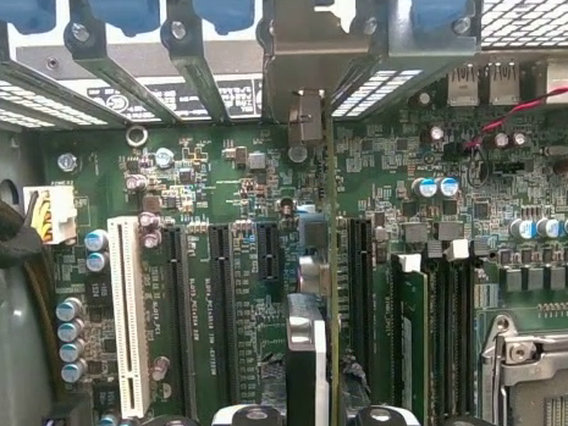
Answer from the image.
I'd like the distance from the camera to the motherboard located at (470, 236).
21.7 centimetres
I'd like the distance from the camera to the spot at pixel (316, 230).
18.8 centimetres
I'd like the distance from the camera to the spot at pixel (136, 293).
20.3 centimetres
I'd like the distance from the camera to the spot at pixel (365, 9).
10.4 centimetres
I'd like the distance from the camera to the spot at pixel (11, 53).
10.2 centimetres
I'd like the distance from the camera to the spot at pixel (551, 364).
21.8 centimetres
